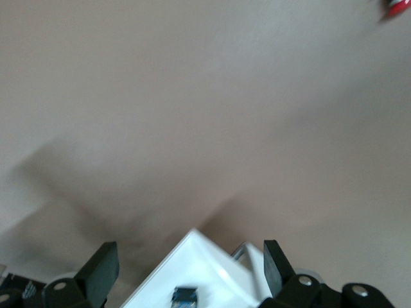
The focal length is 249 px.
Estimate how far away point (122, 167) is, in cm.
41.0
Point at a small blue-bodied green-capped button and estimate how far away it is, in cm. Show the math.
Position in the image: (184, 296)
Endpoints: (172, 296), (197, 296)
Size in pixels = 197 - 172 = 25 px
Real size ≈ 3.8 cm
Depth = focal length · real size / size in pixels = 249 · 3.8 / 25 = 37.8 cm
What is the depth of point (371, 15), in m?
0.36
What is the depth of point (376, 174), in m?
0.41
